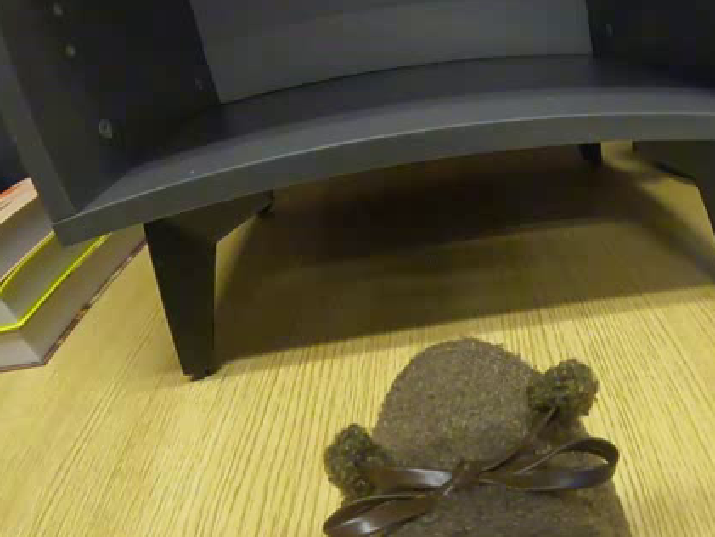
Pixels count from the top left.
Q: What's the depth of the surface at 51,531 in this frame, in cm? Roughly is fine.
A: About 20 centimetres from the camera.
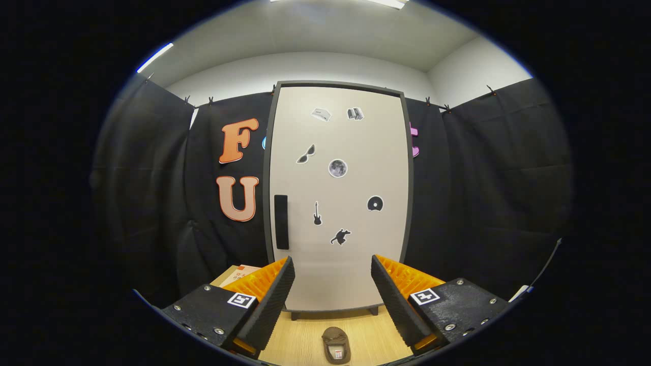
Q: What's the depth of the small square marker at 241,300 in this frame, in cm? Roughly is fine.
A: About 6 centimetres from the camera.
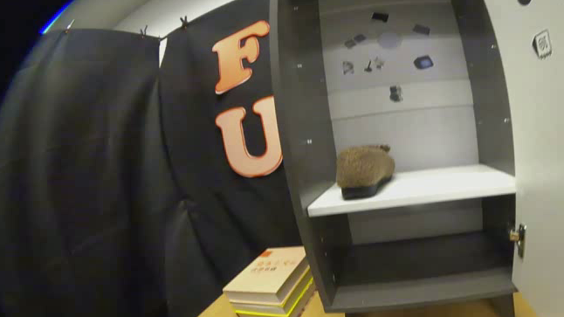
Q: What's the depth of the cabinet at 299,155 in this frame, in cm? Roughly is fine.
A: About 44 centimetres from the camera.
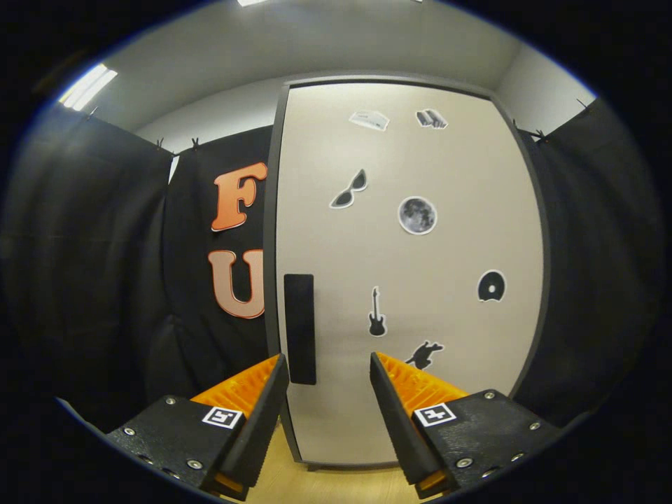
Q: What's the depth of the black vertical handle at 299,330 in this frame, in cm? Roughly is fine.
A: About 21 centimetres from the camera.
